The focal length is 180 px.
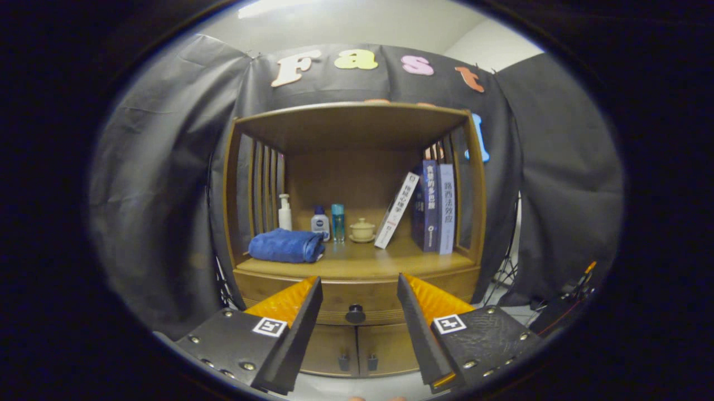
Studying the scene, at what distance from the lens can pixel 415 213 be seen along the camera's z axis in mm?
557

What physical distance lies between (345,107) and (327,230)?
1.420ft

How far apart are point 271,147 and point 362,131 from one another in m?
0.310

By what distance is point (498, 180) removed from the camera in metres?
0.720

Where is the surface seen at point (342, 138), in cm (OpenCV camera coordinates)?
(-5.8, -24.4, 51.7)

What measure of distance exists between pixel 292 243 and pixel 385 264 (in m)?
0.212

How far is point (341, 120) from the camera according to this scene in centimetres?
38.8

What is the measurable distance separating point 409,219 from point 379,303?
39.8cm

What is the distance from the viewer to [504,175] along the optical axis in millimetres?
718

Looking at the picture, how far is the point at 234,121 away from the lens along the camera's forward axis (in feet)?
1.007

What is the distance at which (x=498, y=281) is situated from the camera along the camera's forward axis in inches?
36.97

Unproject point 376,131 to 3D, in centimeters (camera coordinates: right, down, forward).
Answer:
(4.3, -24.6, 46.6)

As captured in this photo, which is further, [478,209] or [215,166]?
[215,166]

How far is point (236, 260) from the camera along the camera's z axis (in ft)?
1.067

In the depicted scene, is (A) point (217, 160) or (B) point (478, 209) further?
(A) point (217, 160)

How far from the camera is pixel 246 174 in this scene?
68.5 centimetres

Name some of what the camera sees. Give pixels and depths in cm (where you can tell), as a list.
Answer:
- drawer (357, 303): 30.7 cm
- white book (396, 210): 49.0 cm
- wooden cabinet (357, 223)
- bench (357, 266): 37.1 cm
- white pump bottle (285, 213): 55.8 cm
- small blue-capped bottle (320, 223): 58.9 cm

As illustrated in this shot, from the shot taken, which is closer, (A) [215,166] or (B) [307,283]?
(B) [307,283]
